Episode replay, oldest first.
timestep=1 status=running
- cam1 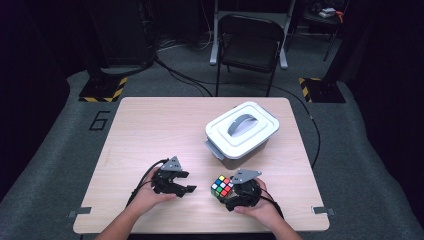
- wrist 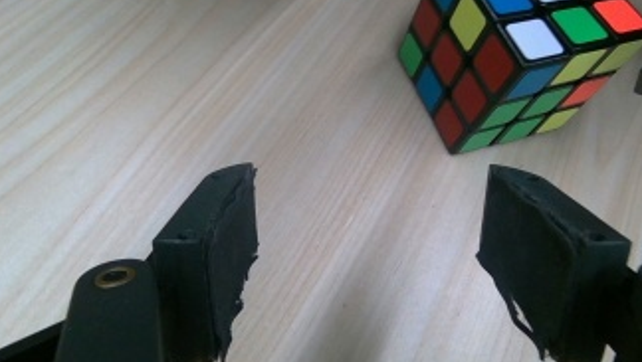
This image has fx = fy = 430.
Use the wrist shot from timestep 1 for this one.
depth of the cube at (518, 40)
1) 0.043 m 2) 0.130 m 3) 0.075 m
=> 2
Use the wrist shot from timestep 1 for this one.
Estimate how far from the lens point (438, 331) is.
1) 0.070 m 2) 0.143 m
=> 2
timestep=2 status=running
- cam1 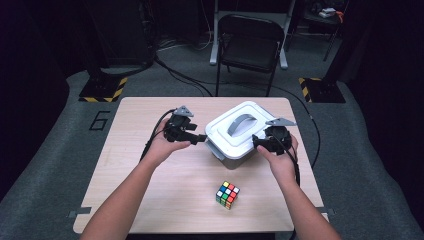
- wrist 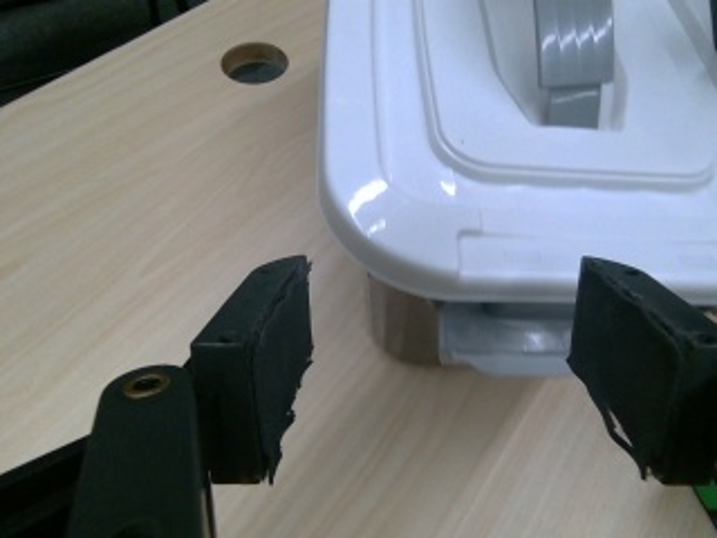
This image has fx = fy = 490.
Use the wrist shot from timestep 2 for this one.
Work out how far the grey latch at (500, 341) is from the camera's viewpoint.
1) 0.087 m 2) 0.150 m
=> 2
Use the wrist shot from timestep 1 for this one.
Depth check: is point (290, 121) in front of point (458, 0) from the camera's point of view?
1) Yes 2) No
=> 2
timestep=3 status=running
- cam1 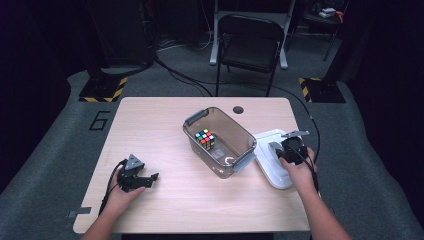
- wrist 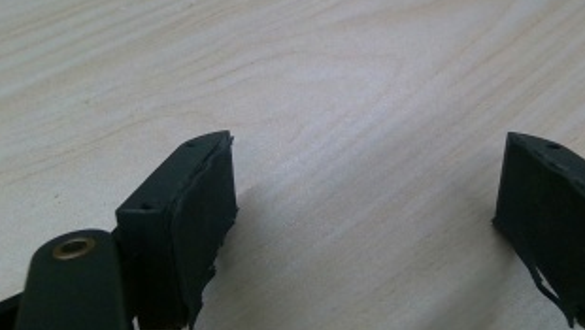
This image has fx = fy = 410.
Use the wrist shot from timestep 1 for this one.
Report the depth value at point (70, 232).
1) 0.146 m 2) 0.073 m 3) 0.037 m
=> 1
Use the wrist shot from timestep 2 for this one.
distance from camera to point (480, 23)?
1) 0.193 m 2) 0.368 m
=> 1
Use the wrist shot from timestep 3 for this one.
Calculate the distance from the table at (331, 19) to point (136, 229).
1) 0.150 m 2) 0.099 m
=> 2
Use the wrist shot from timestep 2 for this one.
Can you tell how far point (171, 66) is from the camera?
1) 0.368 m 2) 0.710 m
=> 1
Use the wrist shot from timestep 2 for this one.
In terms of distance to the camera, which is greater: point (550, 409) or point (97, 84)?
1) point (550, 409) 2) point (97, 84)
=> 2
